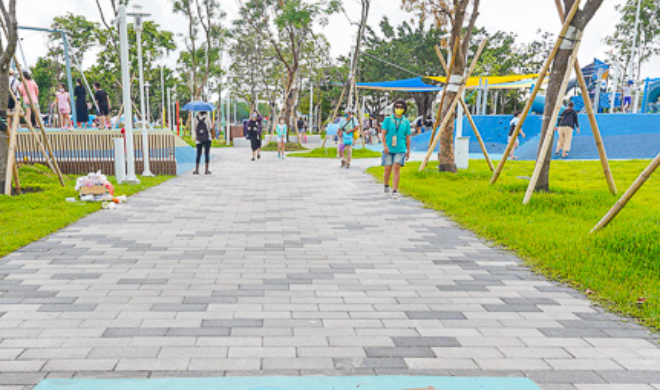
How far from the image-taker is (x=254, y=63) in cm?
5235

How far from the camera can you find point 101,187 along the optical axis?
39.5ft

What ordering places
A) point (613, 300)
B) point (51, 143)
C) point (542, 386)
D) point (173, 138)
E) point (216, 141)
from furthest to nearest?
point (216, 141)
point (173, 138)
point (51, 143)
point (613, 300)
point (542, 386)

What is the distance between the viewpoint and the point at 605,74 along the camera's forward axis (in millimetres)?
38066

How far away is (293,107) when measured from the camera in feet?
120

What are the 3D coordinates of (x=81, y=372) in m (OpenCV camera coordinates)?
(-1.60, 1.14, 3.85)

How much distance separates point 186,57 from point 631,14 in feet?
101

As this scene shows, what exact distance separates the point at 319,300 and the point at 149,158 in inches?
548

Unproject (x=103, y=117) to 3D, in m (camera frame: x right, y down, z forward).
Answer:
(-7.71, -2.56, 21.44)

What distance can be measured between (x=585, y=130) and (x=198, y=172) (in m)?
14.4

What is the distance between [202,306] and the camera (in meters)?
5.47

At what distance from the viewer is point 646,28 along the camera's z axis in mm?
50406

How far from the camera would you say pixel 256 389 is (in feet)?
11.9

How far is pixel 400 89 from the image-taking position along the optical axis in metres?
41.6

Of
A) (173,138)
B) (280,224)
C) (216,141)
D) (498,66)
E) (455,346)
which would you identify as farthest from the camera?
(498,66)

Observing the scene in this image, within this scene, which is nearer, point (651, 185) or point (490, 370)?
point (490, 370)

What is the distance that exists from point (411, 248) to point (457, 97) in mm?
8654

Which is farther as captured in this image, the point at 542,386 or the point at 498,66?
the point at 498,66

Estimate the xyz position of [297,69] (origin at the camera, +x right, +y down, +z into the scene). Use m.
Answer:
(-1.88, -6.55, 35.33)

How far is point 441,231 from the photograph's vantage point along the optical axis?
31.5ft

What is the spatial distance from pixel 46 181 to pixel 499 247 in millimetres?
10180

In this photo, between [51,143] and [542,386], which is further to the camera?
[51,143]

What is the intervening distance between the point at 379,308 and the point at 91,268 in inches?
133
